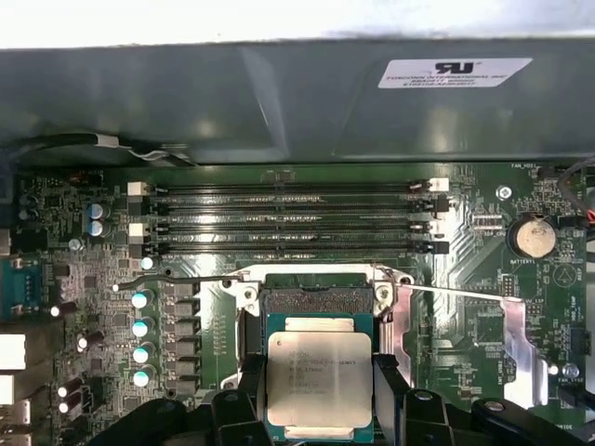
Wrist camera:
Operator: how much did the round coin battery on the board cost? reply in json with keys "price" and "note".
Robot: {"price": null, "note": "can't tell the price from a photo"}
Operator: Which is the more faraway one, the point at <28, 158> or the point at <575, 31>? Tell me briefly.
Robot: Looks like the point at <28, 158>.
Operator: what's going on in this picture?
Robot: a robot gripper is holding a processor over the socket area of a green computer circuit board inside a metal case.
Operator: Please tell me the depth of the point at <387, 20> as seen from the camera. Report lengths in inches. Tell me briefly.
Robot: It's roughly 2.6 inches from the lens.
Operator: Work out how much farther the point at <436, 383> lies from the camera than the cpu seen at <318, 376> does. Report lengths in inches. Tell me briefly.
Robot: by 1.8 inches
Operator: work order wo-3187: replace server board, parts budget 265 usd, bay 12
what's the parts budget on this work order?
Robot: 265 usd
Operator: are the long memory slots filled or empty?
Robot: the long memory slots look empty.
